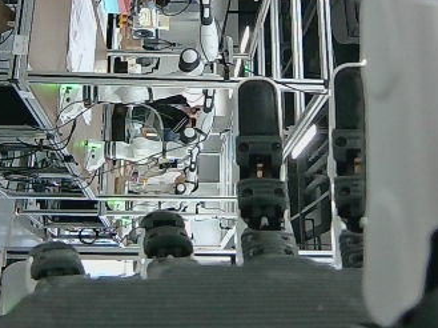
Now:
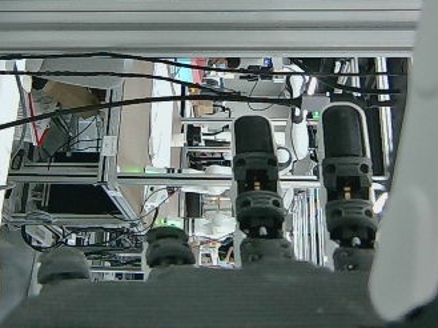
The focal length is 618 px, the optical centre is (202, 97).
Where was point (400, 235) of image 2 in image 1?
on the gripper
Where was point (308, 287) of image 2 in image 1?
on the gripper
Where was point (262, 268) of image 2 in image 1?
on the gripper
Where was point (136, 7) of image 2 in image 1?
out of view
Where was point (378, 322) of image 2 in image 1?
on the gripper
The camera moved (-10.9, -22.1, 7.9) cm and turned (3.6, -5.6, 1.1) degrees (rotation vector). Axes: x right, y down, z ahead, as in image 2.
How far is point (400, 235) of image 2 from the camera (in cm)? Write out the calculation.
Same point in image 1: it moves with the camera, so can't triangulate
Estimated depth ≈ 9.3 cm
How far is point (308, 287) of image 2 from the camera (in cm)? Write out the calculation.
Same point in image 1: it moves with the camera, so can't triangulate
Estimated depth ≈ 11.5 cm
